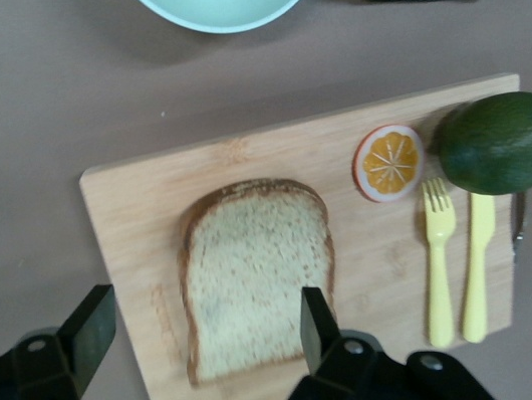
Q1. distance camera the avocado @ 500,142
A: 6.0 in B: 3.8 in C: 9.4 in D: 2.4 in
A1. C: 9.4 in

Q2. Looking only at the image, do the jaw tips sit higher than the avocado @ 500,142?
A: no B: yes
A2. A: no

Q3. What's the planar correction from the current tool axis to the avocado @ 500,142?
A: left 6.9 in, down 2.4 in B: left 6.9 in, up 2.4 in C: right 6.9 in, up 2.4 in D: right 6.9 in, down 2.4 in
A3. C: right 6.9 in, up 2.4 in

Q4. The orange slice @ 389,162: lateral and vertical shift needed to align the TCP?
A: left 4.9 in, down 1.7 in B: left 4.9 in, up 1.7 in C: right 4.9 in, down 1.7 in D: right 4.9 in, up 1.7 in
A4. D: right 4.9 in, up 1.7 in

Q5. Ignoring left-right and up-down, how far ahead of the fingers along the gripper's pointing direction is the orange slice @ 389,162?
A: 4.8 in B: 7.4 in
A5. A: 4.8 in

